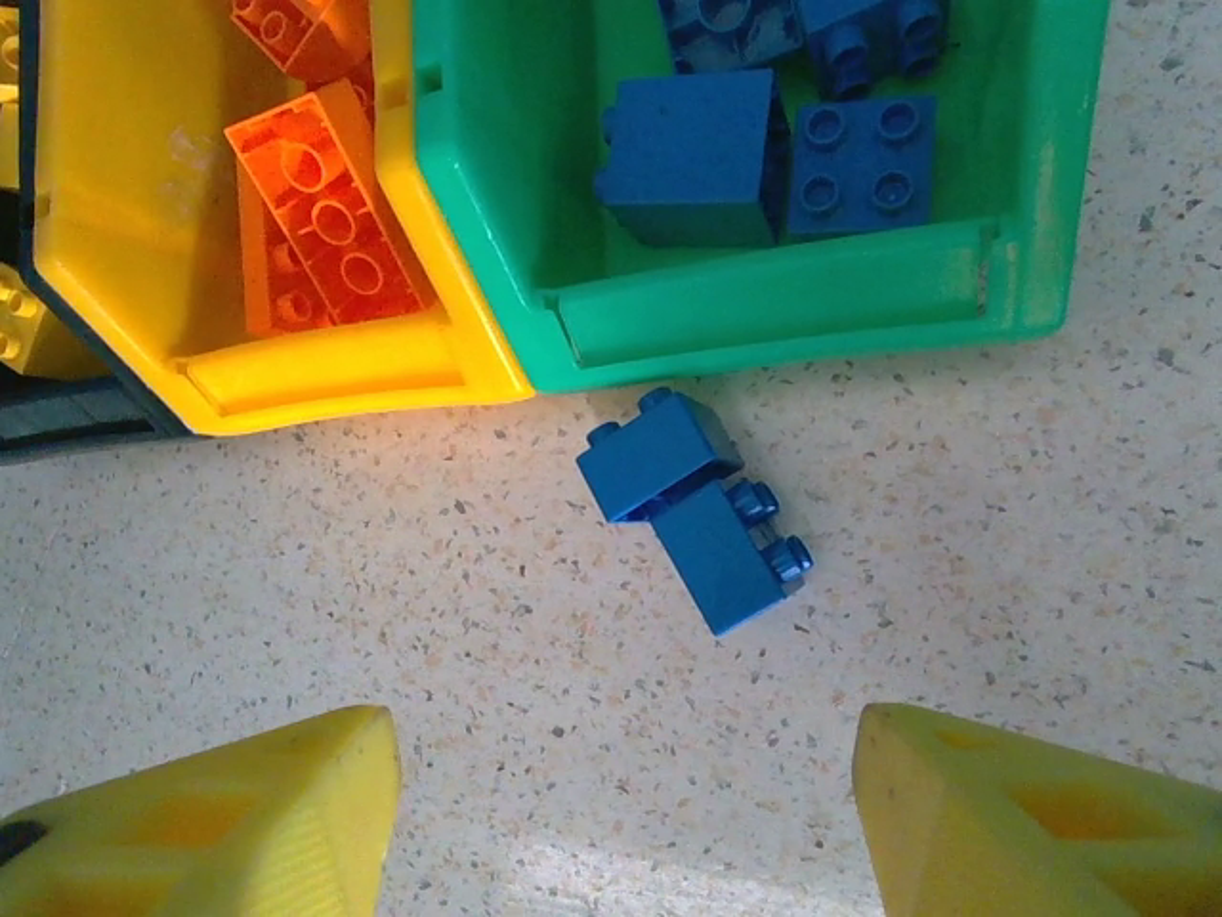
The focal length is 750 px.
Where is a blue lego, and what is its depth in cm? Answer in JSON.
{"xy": [697, 161], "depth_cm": 17.4}
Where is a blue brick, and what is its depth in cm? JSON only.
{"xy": [863, 42], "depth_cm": 16.7}
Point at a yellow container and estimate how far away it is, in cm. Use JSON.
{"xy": [142, 81], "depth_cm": 21.6}
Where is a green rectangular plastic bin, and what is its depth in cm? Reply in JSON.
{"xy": [596, 310], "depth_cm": 17.1}
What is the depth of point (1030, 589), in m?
0.175
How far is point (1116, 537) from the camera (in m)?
0.168
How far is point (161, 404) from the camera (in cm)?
23.1
